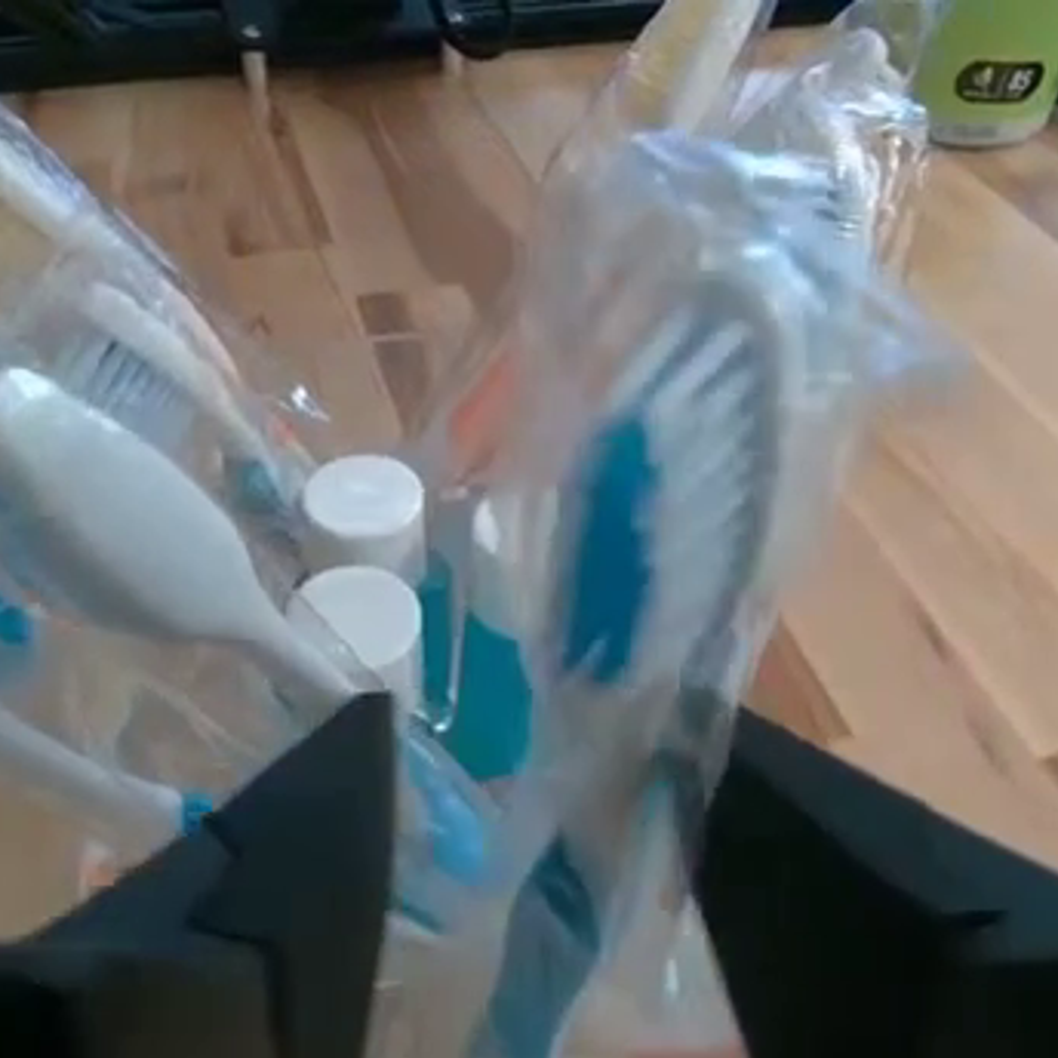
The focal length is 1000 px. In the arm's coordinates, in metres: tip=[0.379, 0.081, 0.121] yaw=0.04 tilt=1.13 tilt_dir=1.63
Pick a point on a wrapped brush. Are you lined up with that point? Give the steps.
Wrapped brush: pixel (635, 585)
Where the gripper would land if lowered straight down: (549, 721)
Gap right in the image ≈ 0.006 m
Gap up in the image ≈ -0.004 m
Image right, in the arm's axes = (cos(yaw), sin(yaw)) = (cos(0.04), sin(0.04)) = (0.999, 0.040)
Image up, in the arm's axes = (-sin(yaw), cos(yaw)) = (-0.040, 0.999)
Move = gap right × image right + gap up × image up = 0.006 × (0.999, 0.040) + (-0.004) × (-0.040, 0.999) = (0.006, -0.004) m
Target = tip + move = (0.379, 0.081) + (0.006, -0.004) = (0.385, 0.077) m
Length of the move = √(0.006² + (-0.004)²) = 0.007 m
Lined up (within 0.02 m)? 0.007 < 0.02, so yes
